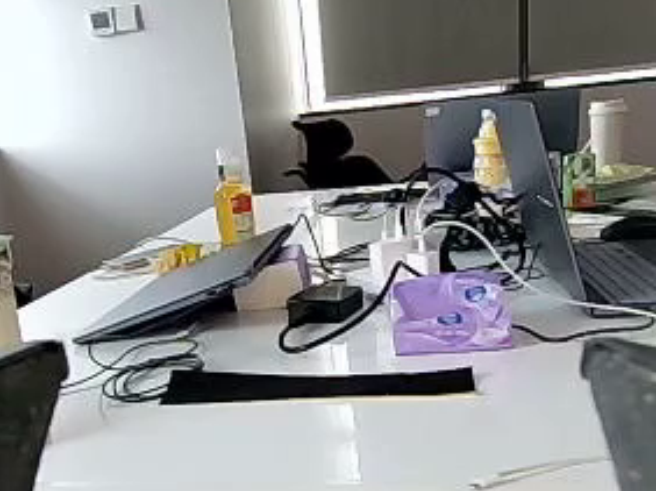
> How far from the camera would you say pixel [22, 436] is?
8.6 cm
> Is the distance from the camera to pixel [615, 410] greater than the distance to pixel [319, 403]? Answer yes or no.
no
> How much distance lies between pixel [615, 410] and pixel [22, 436], point to point?
7.5 cm
> How far away does pixel [494, 329] sit from the point where this was shot?
67.2 cm
> Camera-to-pixel [124, 389] range?
67.8 cm
> Estimate the real-world distance between pixel [319, 403] and pixel [443, 292].
18.0 cm
> What depth does the camera see pixel [443, 333] at?
68.2 cm
> What's the depth of pixel [443, 292] in this frame?
69.8 cm
